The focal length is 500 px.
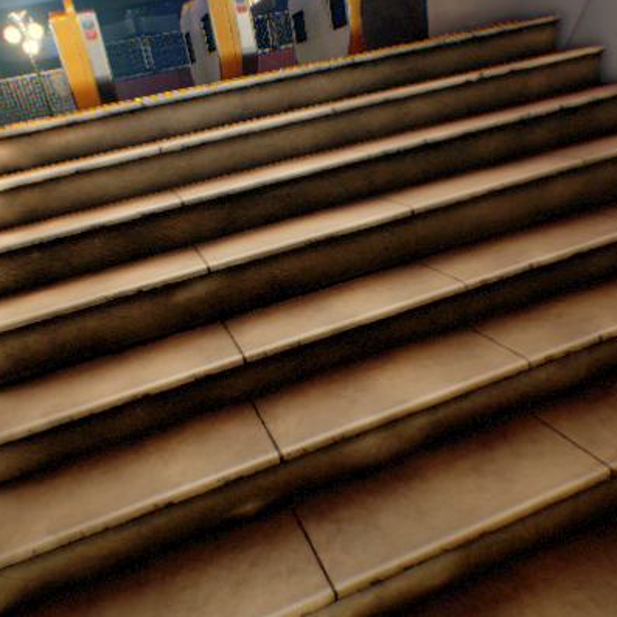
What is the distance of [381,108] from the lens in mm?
2979

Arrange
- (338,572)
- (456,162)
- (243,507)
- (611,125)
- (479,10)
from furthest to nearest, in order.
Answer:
(479,10)
(611,125)
(456,162)
(243,507)
(338,572)

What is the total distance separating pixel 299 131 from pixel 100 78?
3669mm

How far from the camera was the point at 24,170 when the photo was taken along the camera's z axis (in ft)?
8.68

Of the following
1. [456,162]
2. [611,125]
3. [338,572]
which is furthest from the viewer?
[611,125]

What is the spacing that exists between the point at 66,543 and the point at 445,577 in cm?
122

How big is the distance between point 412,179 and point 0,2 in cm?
3395

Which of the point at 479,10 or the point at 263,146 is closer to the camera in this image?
the point at 263,146

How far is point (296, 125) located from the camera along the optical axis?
281 centimetres

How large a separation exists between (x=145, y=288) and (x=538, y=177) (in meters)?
2.04

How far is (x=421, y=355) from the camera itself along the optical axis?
2.15m

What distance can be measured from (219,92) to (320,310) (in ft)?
5.20

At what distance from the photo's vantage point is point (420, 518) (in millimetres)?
1719

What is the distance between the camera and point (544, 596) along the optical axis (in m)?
1.71

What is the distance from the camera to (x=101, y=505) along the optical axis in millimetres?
1597

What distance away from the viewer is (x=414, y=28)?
5015 millimetres

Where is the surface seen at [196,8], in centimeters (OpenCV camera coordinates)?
(-142, -377, 592)

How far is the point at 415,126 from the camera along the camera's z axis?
3111 millimetres

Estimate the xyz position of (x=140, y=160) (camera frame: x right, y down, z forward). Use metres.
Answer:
(-0.91, -0.80, 2.55)

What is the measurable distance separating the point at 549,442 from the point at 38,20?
119 ft

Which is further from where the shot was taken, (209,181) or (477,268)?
(209,181)

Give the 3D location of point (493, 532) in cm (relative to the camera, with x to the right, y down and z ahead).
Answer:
(59, 72, 174)

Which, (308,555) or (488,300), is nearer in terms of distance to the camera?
(308,555)
